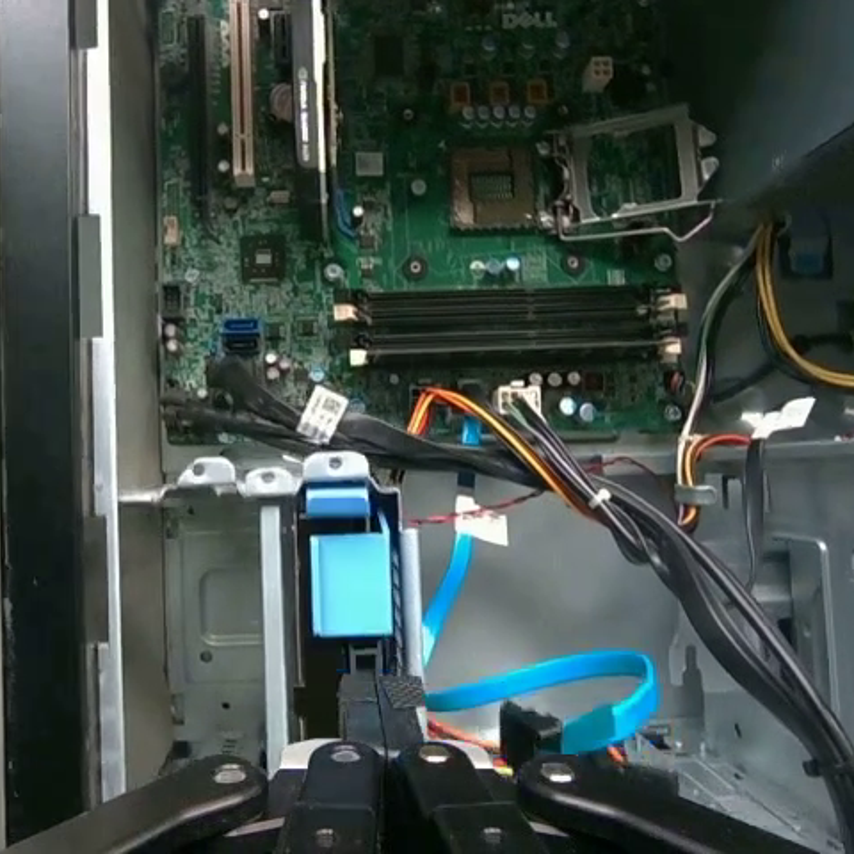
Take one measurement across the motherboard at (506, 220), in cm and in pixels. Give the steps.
Actual size ≈ 25.0 cm
Edges: (161, 220), (703, 220)
Size in pixels = 703 − 161 = 542 px
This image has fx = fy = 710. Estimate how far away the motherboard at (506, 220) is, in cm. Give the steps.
Depth = focal length × actual size ÷ size in pixels = 710 × 25.0 ÷ 542 = 32.7 cm
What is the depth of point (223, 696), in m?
0.34
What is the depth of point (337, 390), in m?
0.33
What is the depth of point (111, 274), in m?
0.18
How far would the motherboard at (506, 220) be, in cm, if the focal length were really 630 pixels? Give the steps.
Depth = focal length × actual size ÷ size in pixels = 630 × 25.0 ÷ 542 = 29.1 cm
